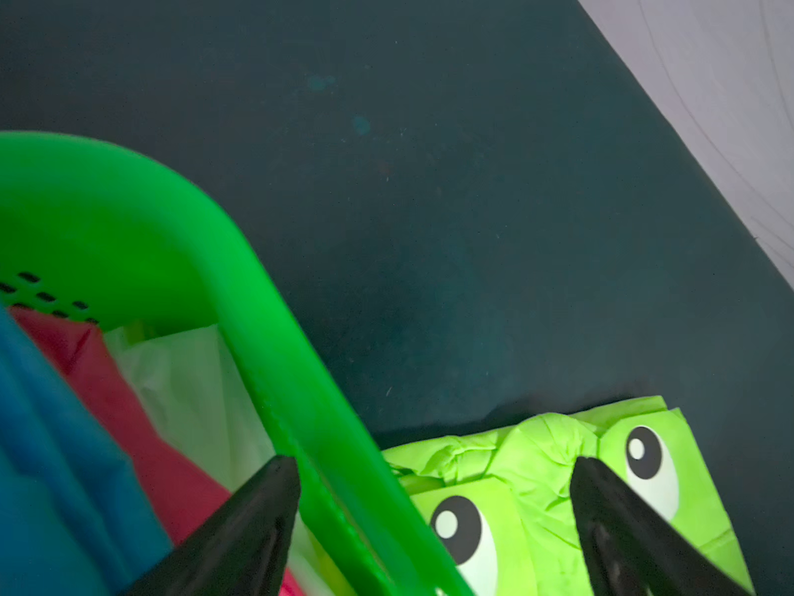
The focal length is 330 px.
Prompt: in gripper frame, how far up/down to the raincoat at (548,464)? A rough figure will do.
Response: The gripper should go 0.08 meters down.

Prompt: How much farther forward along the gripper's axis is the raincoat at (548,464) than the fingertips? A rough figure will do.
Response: About 0.07 meters, forward only.

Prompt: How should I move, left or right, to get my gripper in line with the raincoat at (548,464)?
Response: The raincoat at (548,464)? right.

